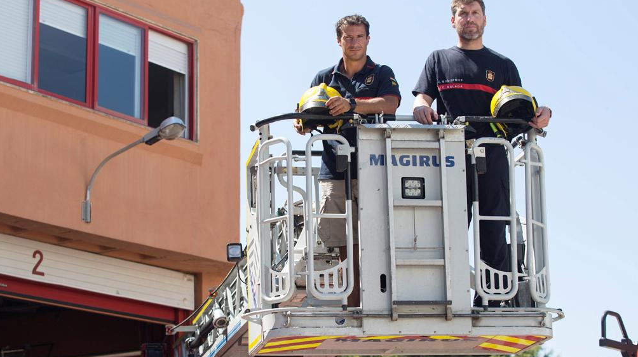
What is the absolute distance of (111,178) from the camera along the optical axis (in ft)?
44.5

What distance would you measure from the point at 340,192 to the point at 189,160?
6.51 metres

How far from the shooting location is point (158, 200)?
14.1 meters

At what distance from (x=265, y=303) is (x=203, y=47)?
7.84 m

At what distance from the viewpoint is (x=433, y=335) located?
7848 mm

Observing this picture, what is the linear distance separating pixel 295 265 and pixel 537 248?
6.12 feet

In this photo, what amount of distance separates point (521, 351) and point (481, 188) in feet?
4.39

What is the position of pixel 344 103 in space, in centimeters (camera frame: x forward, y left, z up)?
(808, -19, 56)

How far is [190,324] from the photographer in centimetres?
1220

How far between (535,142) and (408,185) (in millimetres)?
1122

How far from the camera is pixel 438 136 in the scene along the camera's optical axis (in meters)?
8.08

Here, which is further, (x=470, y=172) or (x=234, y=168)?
(x=234, y=168)

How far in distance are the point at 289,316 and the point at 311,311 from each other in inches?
7.1

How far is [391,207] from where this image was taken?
25.9ft

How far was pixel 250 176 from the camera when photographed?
29.1 ft

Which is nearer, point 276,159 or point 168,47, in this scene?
point 276,159

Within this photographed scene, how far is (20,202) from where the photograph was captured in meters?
12.4

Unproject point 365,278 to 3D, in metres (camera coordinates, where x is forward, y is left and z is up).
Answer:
(7.82, -0.34, -0.72)

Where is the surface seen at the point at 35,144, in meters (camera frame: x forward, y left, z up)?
(12.72, 3.34, 0.40)

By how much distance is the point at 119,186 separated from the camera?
44.7ft

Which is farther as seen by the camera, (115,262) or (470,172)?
(115,262)
